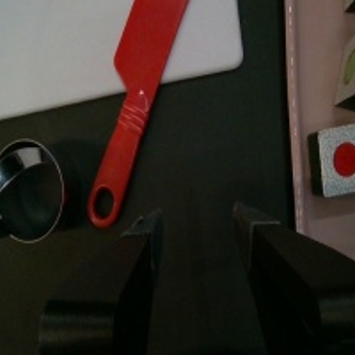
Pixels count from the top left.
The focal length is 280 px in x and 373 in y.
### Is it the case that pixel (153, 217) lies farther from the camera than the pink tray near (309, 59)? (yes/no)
no

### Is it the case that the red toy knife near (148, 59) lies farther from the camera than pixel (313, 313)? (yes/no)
yes

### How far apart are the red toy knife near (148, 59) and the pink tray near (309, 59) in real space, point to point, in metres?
about 0.126 m

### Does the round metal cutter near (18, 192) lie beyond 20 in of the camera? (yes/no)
no

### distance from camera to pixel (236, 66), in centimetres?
about 21.7 cm

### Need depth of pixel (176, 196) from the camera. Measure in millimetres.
about 222 mm

